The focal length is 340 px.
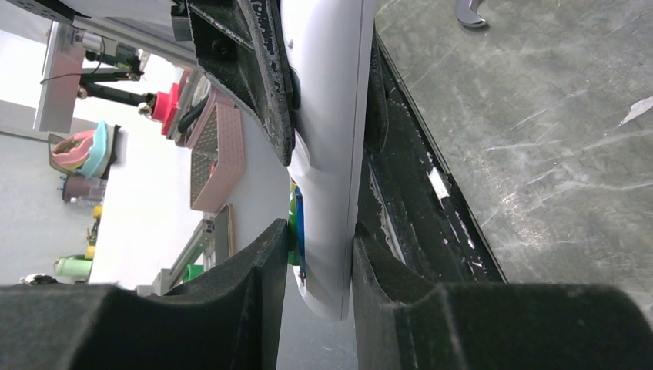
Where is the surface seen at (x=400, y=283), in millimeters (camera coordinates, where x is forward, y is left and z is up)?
(77, -16, -23)

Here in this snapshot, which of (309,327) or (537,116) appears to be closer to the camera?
(537,116)

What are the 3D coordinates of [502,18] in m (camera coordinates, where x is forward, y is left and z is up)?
(0.259, -0.133, 0.129)

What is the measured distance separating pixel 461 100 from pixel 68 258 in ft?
8.922

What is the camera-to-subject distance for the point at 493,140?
0.807 ft

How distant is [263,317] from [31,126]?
11.436 feet

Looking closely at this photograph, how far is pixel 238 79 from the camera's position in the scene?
133 millimetres

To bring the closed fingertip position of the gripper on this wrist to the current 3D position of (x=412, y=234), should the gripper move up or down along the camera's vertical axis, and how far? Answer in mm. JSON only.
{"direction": "down", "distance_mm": 25}

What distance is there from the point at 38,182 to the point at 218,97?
102.36 inches

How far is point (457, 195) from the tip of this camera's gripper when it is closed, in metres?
0.153

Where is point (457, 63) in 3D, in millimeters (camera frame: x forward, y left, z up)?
(287, -107, 103)

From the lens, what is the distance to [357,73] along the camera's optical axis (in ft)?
0.294

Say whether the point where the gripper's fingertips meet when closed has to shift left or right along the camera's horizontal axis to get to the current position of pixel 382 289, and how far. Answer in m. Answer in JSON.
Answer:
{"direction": "right", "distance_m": 0.016}

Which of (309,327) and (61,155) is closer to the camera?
(309,327)

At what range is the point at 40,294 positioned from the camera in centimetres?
3.3

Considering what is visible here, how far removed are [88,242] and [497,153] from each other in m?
2.858

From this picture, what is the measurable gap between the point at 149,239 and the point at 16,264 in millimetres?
800

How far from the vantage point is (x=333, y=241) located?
0.401 feet

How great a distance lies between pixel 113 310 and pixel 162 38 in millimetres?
698

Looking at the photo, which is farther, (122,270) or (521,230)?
(122,270)

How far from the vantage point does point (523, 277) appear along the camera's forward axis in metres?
0.212

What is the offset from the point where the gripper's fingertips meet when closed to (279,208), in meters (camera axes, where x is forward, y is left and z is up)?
(0.336, 0.071, -0.018)

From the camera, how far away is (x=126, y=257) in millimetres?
2208

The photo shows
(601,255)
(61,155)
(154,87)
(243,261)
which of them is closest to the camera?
(243,261)

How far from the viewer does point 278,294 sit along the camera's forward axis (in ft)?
0.328

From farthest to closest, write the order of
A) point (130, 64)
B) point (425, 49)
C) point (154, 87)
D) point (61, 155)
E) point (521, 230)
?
point (61, 155)
point (154, 87)
point (130, 64)
point (425, 49)
point (521, 230)

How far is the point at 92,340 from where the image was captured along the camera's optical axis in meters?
0.030
